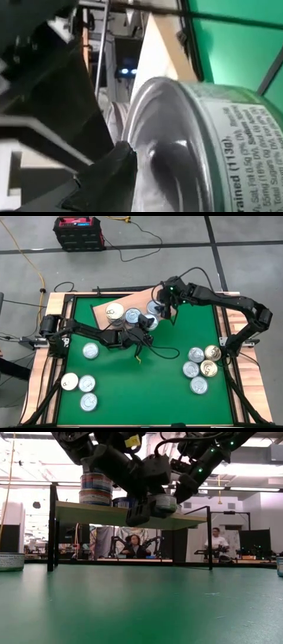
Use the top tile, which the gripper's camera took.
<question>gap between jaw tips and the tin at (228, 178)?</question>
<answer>4.3 cm</answer>
